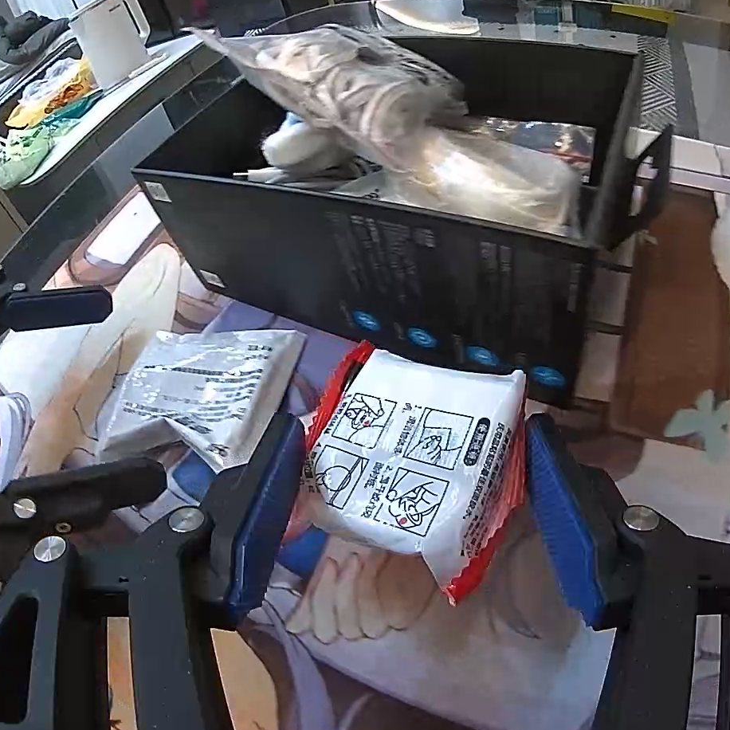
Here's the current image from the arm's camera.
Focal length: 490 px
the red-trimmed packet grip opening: 52 millimeters
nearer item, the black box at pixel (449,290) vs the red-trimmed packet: the red-trimmed packet
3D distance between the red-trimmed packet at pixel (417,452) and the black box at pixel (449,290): 63 millimeters
